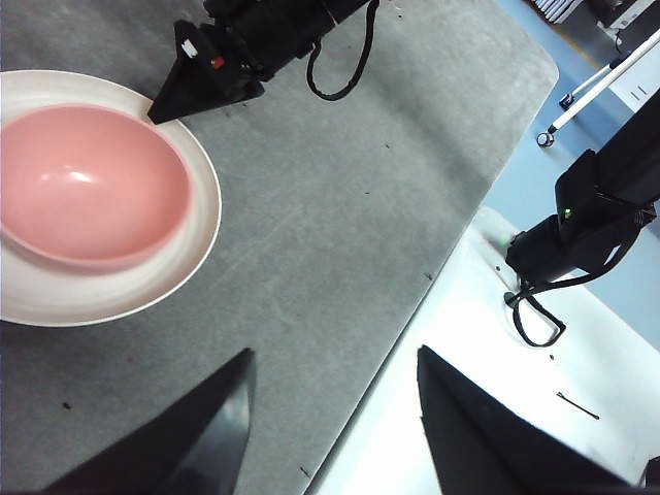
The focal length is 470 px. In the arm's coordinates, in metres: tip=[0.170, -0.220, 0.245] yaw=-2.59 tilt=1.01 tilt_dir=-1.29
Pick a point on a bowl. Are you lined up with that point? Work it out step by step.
Bowl: at (95, 186)
Spot straight below the gripper: (198, 483)
Error right in the image ≈ -0.109 m
Error up in the image ≈ 0.184 m
Image right, in the arm's axes = (cos(yaw), sin(yaw)) = (cos(-2.59), sin(-2.59)) = (-0.852, -0.524)
Image up, in the arm's axes = (-sin(yaw), cos(yaw)) = (0.524, -0.852)
Move = error right * image right + error up * image up = -0.109 * (-0.852, -0.524) + 0.184 * (0.524, -0.852) = (0.189, -0.100) m
New position = tip + move = (0.170, -0.220) + (0.189, -0.100) = (0.359, -0.320) m
Length of the move = sqrt(0.189^2 + (-0.100)^2) = 0.214 m
Lined up (within 0.02 m)? 0.214 >= 0.02, so no
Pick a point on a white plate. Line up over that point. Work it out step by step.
White plate: at (44, 294)
Spot straight below the gripper: (198, 483)
Error right in the image ≈ -0.112 m
Error up in the image ≈ 0.094 m
Image right, in the arm's axes = (cos(yaw), sin(yaw)) = (cos(-2.59), sin(-2.59)) = (-0.852, -0.524)
Image up, in the arm's axes = (-sin(yaw), cos(yaw)) = (0.524, -0.852)
Move = error right * image right + error up * image up = -0.112 * (-0.852, -0.524) + 0.094 * (0.524, -0.852) = (0.145, -0.021) m
New position = tip + move = (0.170, -0.220) + (0.145, -0.021) = (0.315, -0.241) m
Length of the move = sqrt(0.145^2 + (-0.021)^2) = 0.147 m
Lined up before the move (within 0.02 m)? 0.147 >= 0.02, so no
